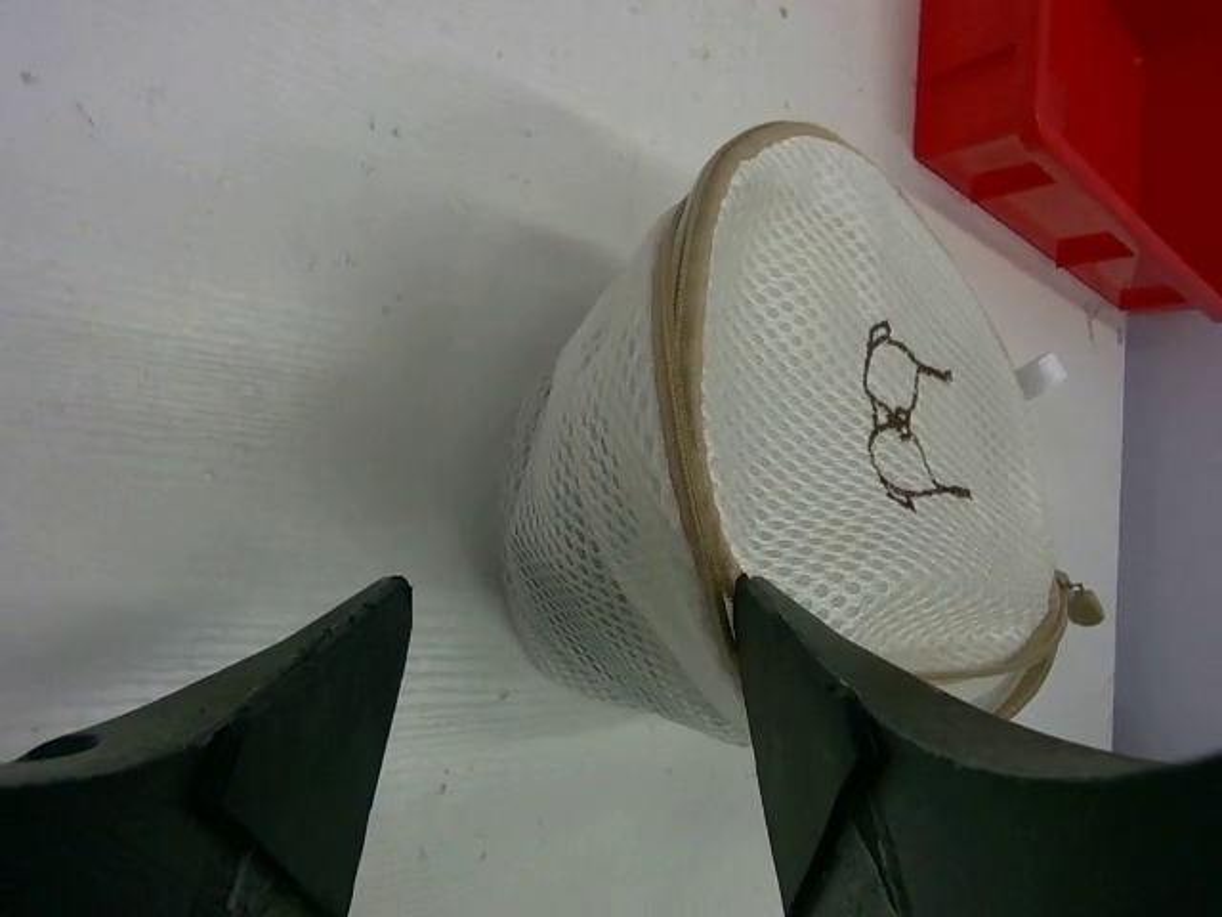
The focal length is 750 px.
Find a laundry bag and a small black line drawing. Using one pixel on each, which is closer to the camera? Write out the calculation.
Laundry bag: at (787, 405), depth ≈ 17.7 cm
Small black line drawing: at (892, 419), depth ≈ 20.2 cm
Compare the depths: 17.7 < 20.2
Closer to the camera: laundry bag
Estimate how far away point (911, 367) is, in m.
0.211
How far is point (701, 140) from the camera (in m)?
0.331
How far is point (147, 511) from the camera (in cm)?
19.5
